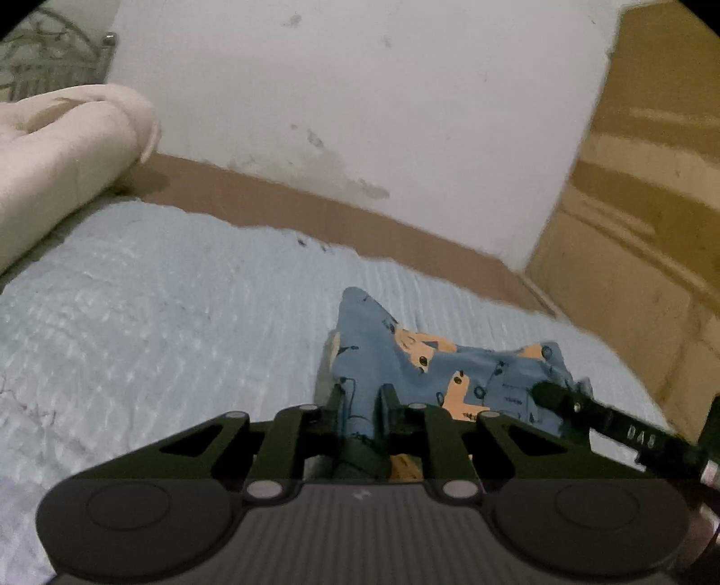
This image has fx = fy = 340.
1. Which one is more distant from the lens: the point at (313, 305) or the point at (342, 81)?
The point at (342, 81)
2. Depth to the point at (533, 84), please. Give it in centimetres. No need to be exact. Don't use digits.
One hundred eight centimetres
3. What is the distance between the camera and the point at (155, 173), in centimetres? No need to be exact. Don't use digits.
Eighty-nine centimetres
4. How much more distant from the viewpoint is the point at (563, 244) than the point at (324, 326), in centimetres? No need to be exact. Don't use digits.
Eighty-four centimetres
